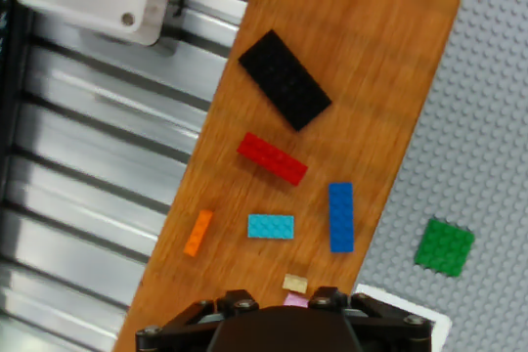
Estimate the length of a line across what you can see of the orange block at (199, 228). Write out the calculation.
Real size: about 3.5 cm
Endpoints: (188, 254), (207, 211)
Apparent size = sqrt((207 - 188)^2 + (254 - 211)^2) = 47 px
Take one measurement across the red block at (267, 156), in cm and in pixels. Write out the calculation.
Real size: about 4.9 cm
Endpoints: (243, 141), (302, 177)
Apparent size = sqrt((302 - 243)^2 + (177 - 141)^2) = 69 px
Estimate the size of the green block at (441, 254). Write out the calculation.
Real size: about 3.4 cm
Endpoints: (436, 270), (452, 226)
Apparent size = sqrt((452 - 436)^2 + (270 - 226)^2) = 47 px
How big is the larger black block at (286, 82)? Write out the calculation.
Real size: about 6.5 cm
Endpoints: (254, 44), (314, 116)
Apparent size = sqrt((314 - 254)^2 + (116 - 44)^2) = 94 px
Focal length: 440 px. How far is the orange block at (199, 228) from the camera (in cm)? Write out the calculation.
Distance = focal length * real size / apparent size = 440 * 3.5 / 47 = 32.8 cm
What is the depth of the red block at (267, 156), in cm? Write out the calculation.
Distance = focal length * real size / apparent size = 440 * 4.9 / 69 = 31.2 cm
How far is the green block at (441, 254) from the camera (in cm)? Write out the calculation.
Distance = focal length * real size / apparent size = 440 * 3.4 / 47 = 31.8 cm
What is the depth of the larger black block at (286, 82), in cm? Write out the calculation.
Distance = focal length * real size / apparent size = 440 * 6.5 / 94 = 30.4 cm
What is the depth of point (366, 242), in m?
0.33
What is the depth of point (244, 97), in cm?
31.3
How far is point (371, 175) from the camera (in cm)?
31.9
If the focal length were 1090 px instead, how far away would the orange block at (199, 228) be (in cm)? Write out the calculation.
Distance = focal length * real size / apparent size = 1090 * 3.5 / 47 = 81.2 cm
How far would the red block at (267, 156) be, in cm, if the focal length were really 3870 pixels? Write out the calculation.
Distance = focal length * real size / apparent size = 3870 * 4.9 / 69 = 274.8 cm
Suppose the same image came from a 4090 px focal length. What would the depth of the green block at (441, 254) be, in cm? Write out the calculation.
Distance = focal length * real size / apparent size = 4090 * 3.4 / 47 = 295.9 cm
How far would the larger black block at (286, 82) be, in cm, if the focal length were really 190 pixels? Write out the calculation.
Distance = focal length * real size / apparent size = 190 * 6.5 / 94 = 13.1 cm
